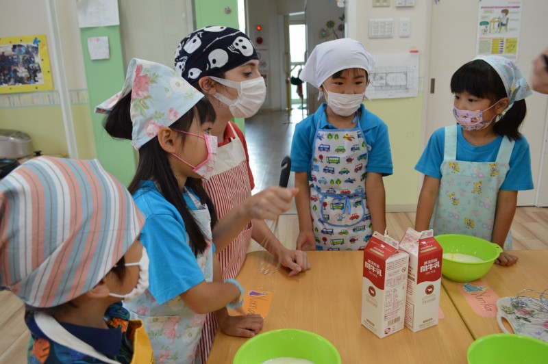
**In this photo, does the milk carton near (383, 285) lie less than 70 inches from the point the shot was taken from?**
yes

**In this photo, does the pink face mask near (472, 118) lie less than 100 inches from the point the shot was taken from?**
yes

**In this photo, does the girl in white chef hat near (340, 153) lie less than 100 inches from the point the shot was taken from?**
yes

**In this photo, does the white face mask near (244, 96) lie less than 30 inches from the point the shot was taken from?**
no

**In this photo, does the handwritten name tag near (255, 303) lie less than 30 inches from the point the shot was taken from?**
no

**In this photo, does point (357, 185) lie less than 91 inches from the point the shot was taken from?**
yes

